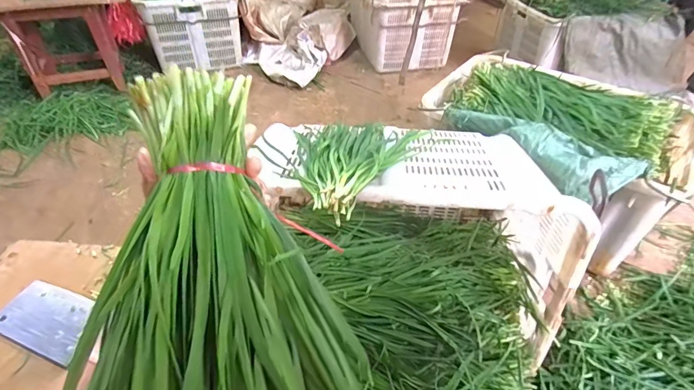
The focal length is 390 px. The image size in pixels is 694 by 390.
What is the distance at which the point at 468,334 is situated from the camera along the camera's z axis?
0.81m

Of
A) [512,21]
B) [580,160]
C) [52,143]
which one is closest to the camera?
[580,160]

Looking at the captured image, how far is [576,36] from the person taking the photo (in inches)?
72.34

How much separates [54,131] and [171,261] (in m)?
1.66

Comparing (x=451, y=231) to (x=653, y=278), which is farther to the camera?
(x=653, y=278)

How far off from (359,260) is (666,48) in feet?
6.51

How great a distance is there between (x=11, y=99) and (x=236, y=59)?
3.358 feet

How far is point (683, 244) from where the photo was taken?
122.4 cm

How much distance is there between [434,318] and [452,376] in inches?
4.50

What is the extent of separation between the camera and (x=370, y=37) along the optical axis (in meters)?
2.04

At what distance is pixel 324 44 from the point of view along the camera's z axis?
2.16 m

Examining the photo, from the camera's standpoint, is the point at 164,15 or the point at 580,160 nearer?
the point at 580,160

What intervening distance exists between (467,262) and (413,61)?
157.9cm

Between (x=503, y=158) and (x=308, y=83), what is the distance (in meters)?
1.42

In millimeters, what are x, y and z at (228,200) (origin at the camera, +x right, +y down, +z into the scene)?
(-91, 4, 300)

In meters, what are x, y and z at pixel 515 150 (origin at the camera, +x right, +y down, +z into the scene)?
(0.359, -0.096, 0.839)

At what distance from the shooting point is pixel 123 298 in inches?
11.03

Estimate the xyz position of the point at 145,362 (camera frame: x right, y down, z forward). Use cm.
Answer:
(-13.5, 11.2, 26.3)

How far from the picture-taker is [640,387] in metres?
0.81

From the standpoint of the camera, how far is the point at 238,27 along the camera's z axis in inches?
80.96

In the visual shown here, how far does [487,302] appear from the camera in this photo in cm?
82.2

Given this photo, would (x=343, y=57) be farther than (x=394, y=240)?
Yes

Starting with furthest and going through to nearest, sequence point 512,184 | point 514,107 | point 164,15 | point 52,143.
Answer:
point 164,15
point 52,143
point 514,107
point 512,184
